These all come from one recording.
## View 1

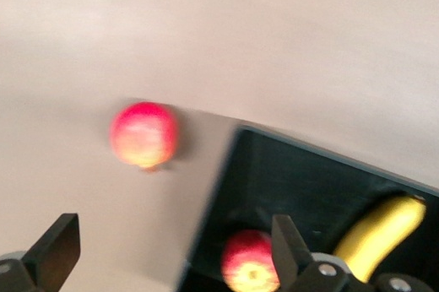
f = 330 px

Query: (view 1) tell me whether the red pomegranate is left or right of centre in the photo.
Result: Left
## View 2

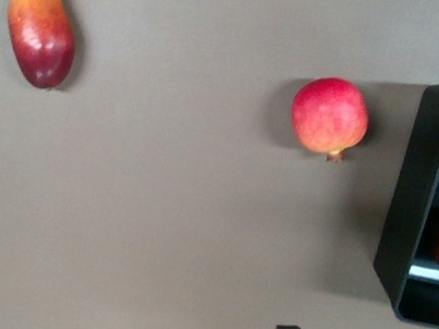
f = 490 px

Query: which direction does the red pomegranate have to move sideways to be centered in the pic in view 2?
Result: Left
